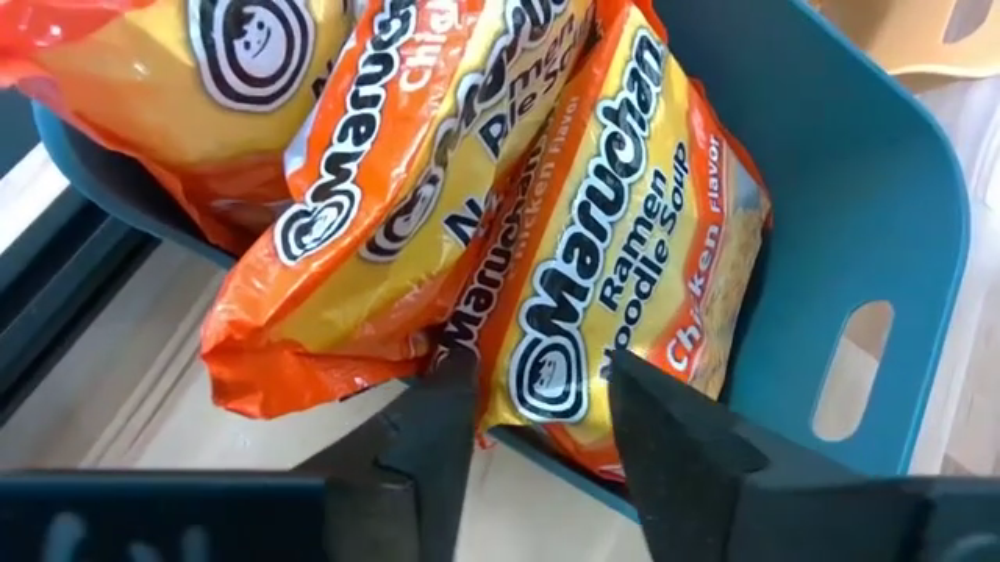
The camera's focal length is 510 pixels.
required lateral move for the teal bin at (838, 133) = right
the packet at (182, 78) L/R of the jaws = left
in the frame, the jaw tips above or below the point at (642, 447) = above
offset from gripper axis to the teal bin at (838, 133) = right 10.3 centimetres, up 4.6 centimetres
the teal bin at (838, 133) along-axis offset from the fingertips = 8.1 centimetres
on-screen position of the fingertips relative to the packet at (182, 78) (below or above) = below
